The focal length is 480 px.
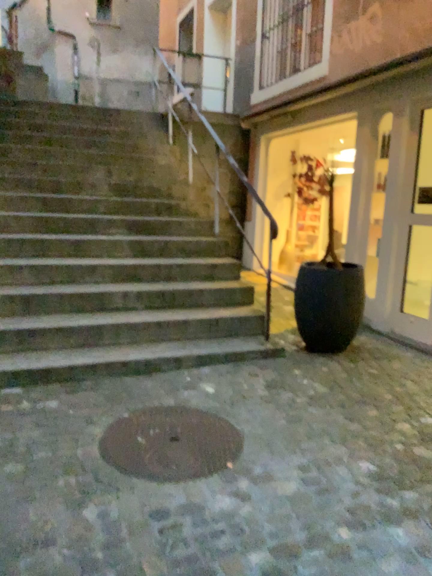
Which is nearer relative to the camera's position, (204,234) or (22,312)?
(22,312)

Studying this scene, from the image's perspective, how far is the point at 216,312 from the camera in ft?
12.5

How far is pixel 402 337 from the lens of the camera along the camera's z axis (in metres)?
4.17

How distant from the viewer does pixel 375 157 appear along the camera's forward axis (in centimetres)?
441

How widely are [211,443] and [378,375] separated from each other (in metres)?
1.48

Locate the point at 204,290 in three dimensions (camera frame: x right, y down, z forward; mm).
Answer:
(-89, 73, 4137)

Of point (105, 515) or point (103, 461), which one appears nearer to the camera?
point (105, 515)

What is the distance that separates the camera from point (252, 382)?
321 cm

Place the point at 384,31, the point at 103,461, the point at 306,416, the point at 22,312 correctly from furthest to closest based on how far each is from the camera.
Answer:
the point at 384,31 → the point at 22,312 → the point at 306,416 → the point at 103,461

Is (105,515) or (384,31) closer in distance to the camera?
(105,515)

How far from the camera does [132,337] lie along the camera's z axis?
11.7 ft

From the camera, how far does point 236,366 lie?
344 cm

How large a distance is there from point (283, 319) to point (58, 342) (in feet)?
6.67

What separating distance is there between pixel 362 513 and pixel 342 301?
187cm

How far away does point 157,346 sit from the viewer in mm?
3463

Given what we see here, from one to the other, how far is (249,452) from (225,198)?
2787 millimetres

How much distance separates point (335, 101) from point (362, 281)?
194 centimetres

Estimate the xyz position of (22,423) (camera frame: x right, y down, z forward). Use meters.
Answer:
(-1.03, 0.76, 2.59)

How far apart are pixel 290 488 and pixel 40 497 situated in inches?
41.5

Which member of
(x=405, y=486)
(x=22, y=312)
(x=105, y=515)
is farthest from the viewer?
(x=22, y=312)

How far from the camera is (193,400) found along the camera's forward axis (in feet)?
9.66

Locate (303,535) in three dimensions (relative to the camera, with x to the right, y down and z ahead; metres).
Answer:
(0.33, 0.95, 1.82)

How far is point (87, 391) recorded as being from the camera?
2.98 metres
